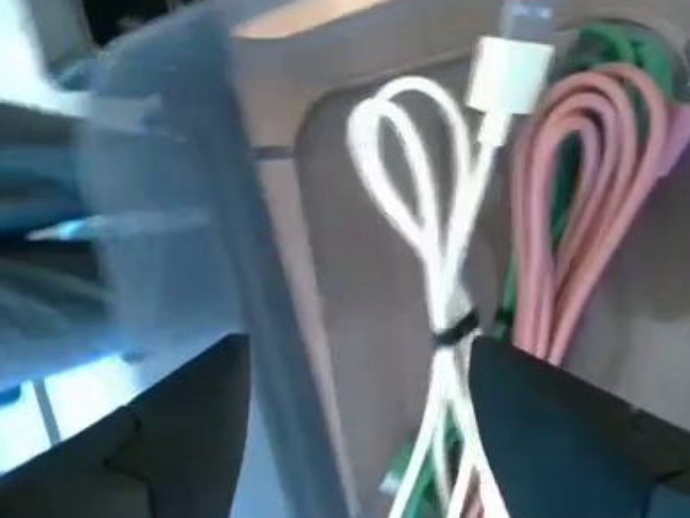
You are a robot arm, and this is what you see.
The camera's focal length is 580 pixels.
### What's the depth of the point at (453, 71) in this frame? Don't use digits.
eighteen centimetres

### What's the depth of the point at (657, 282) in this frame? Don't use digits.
sixteen centimetres

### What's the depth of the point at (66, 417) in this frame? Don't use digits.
one hundred seventy-six centimetres

